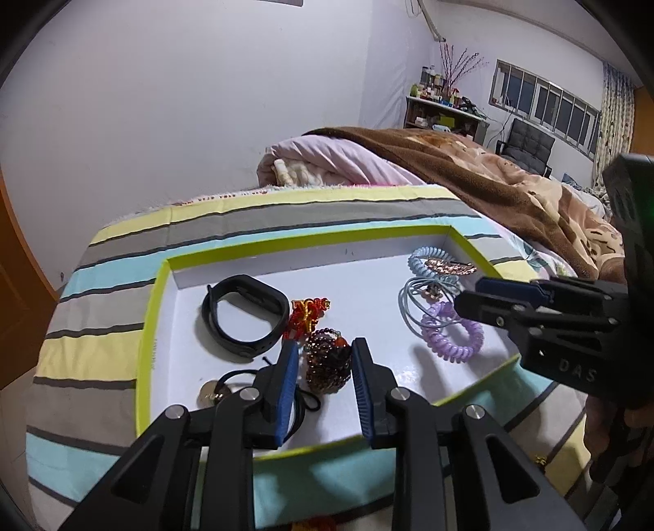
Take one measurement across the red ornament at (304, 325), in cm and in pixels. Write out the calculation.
Physical span ≈ 3.0 cm
Edges: (301, 341), (312, 298)
Span in pixels = √((312 - 301)² + (341 - 298)²) = 44 px
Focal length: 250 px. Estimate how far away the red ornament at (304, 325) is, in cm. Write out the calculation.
Depth = focal length × physical span / span in pixels = 250 × 3.0 / 44 = 17.0 cm
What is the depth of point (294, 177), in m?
0.571
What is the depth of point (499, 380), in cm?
14.9
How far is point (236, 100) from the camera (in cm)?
91.2
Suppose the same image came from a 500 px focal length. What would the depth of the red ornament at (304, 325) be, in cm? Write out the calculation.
Depth = focal length × physical span / span in pixels = 500 × 3.0 / 44 = 34.1 cm
